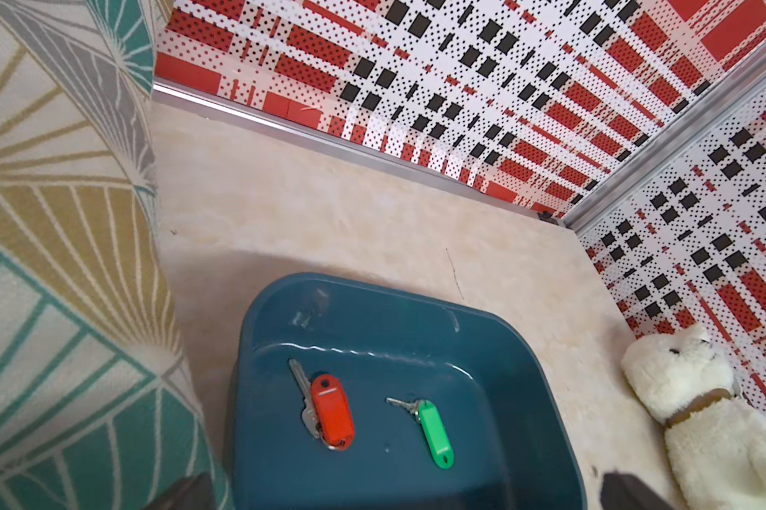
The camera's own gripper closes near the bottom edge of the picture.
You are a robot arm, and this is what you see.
What depth would a depth sensor at the camera report for the green-tagged key? Answer in cm.
Roughly 33 centimetres from the viewpoint.
Is the green-tagged key on the left or right of the gripper as seen in the photo?
It's right for the green-tagged key.
